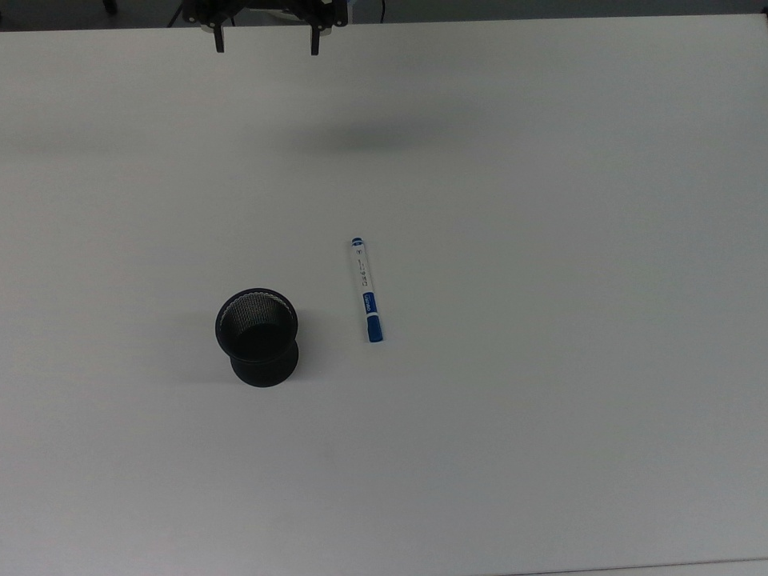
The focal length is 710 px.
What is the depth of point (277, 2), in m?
0.64
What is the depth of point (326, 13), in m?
0.67
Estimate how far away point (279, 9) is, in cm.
65.3
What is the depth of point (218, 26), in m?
0.67
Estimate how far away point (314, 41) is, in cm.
69.6
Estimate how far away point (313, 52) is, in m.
0.71
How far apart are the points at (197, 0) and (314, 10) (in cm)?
11.1
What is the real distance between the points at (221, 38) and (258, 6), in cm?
6.1
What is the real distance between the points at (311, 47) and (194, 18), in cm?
11.6
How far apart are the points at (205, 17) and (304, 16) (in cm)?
9.3
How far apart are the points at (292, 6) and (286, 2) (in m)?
0.01
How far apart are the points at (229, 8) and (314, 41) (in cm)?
9.2
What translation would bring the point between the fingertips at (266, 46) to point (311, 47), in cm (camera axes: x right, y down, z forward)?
4.6, 0.5, -1.1
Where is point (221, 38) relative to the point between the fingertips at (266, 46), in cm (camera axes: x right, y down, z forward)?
-4.1, 0.2, -2.6
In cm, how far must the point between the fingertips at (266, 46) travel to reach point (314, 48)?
5.0
